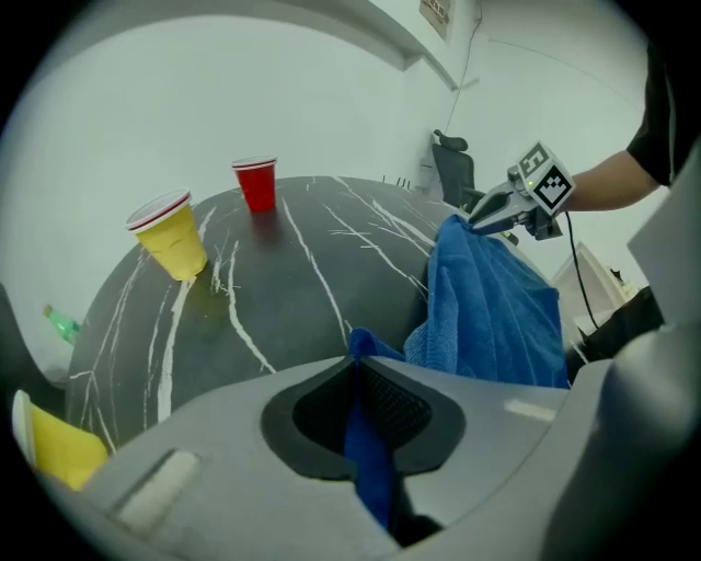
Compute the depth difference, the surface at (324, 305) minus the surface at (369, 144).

around -71cm

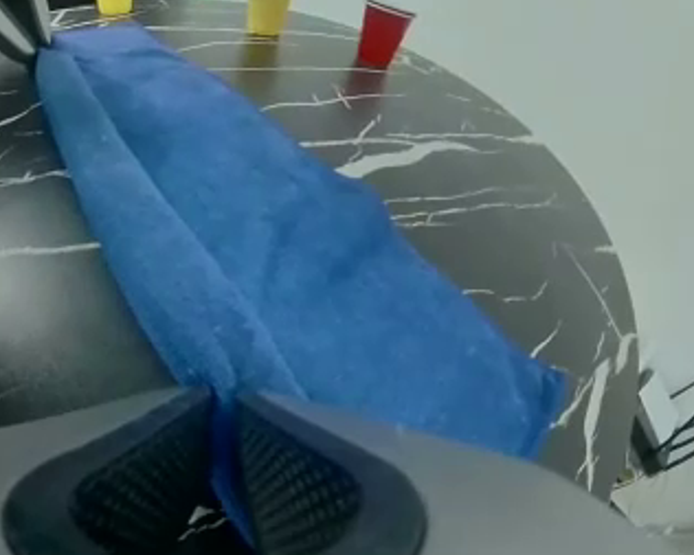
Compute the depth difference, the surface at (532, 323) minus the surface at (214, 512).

around 10cm

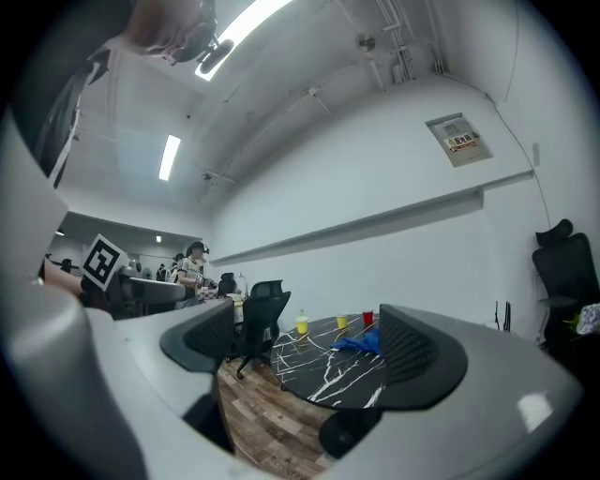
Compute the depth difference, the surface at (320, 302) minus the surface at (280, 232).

around -33cm

